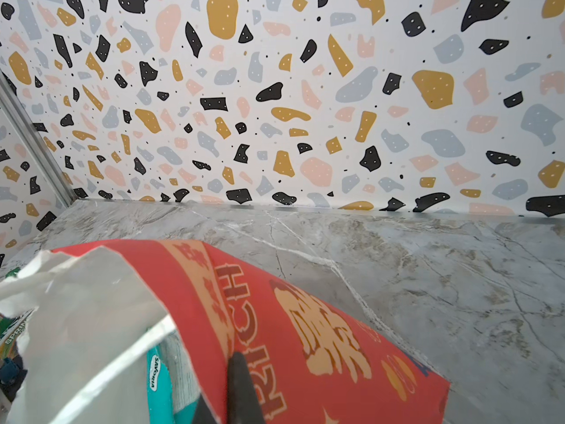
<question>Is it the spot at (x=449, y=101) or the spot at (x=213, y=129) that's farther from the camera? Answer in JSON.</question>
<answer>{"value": "spot at (x=213, y=129)"}</answer>
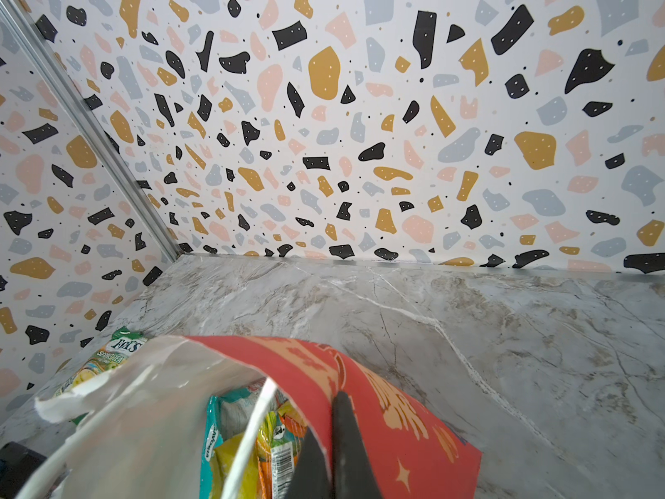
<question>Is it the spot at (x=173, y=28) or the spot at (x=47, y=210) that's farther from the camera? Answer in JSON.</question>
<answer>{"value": "spot at (x=47, y=210)"}</answer>
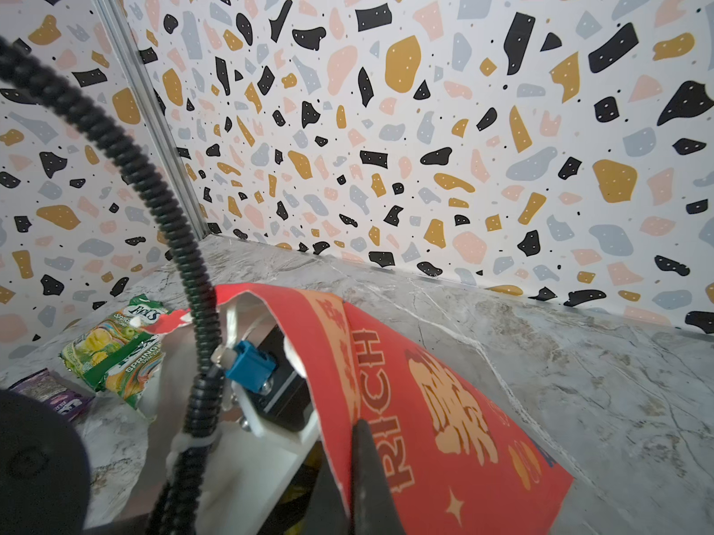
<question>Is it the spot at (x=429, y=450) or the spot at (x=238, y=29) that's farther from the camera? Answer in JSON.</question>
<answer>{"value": "spot at (x=238, y=29)"}</answer>
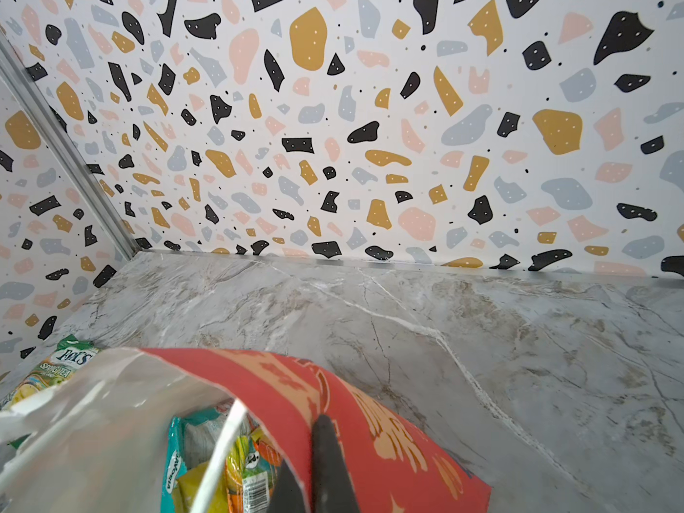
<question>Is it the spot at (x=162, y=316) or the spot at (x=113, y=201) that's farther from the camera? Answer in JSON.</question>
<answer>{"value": "spot at (x=113, y=201)"}</answer>
